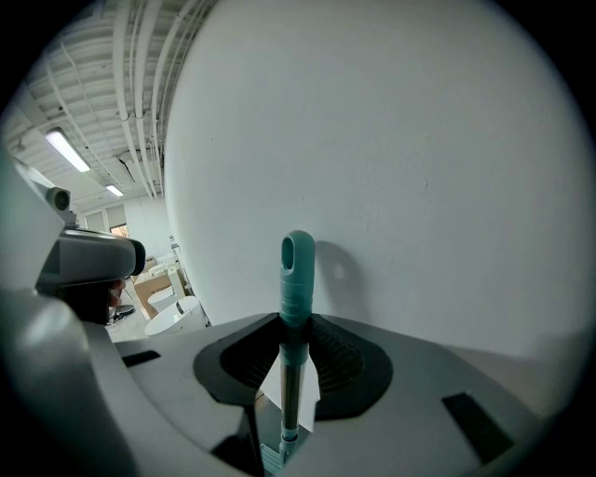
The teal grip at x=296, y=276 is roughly 2.3 cm across.
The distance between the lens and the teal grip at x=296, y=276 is 9.4 cm.
